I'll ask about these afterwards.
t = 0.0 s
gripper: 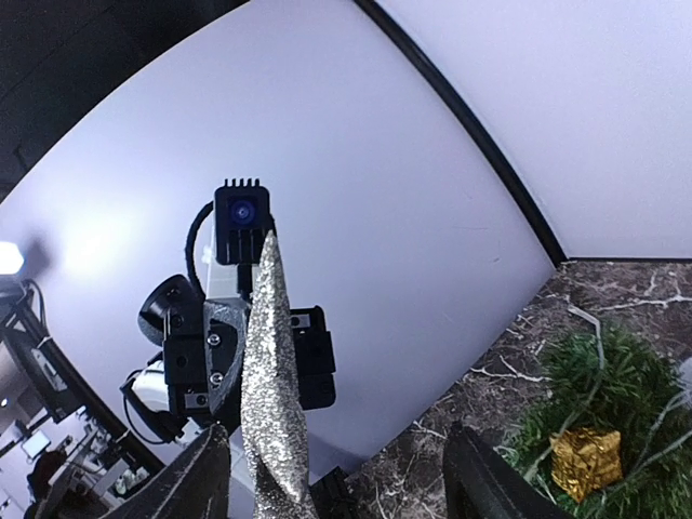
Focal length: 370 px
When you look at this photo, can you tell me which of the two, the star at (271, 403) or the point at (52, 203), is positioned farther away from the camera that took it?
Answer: point at (52, 203)
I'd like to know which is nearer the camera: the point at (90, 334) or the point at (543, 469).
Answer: point at (543, 469)
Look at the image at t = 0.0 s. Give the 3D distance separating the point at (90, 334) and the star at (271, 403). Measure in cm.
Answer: 72.6
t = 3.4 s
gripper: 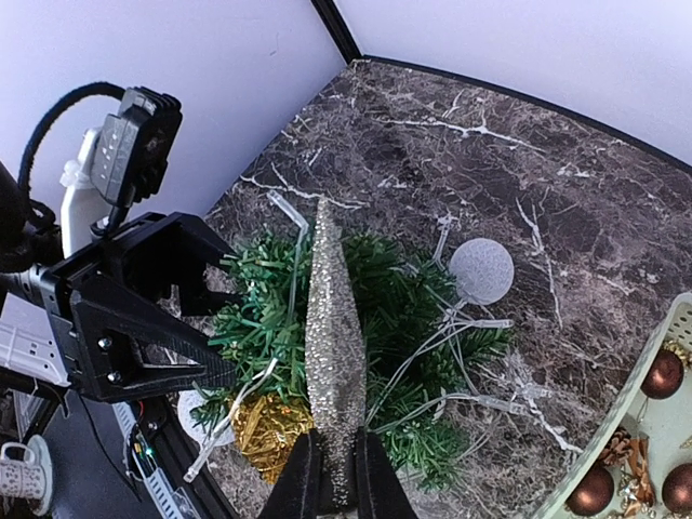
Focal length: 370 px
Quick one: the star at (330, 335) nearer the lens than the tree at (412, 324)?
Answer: Yes
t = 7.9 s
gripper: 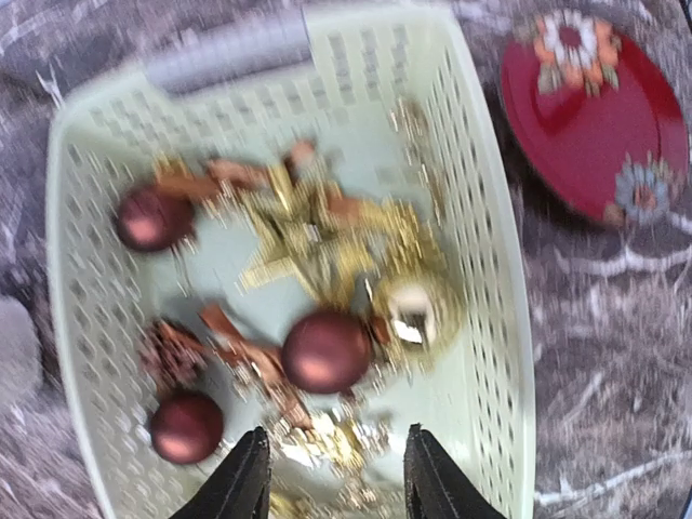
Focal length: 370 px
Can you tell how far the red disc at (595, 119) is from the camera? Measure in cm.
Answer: 19.3
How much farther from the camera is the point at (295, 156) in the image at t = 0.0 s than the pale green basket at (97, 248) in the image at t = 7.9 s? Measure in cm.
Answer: 52.8
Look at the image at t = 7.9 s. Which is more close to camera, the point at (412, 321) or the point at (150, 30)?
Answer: point at (412, 321)
